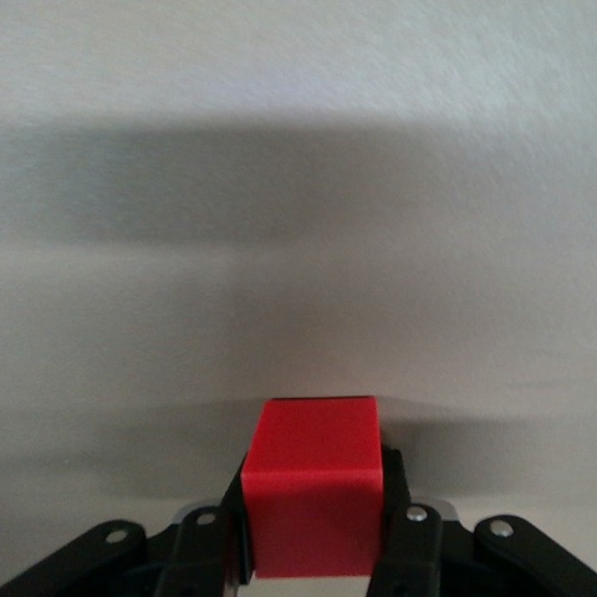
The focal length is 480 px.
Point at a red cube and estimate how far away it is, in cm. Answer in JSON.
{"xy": [311, 473], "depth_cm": 11.8}
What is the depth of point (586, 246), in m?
0.13
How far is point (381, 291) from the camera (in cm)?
13.7
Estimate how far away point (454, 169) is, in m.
0.13
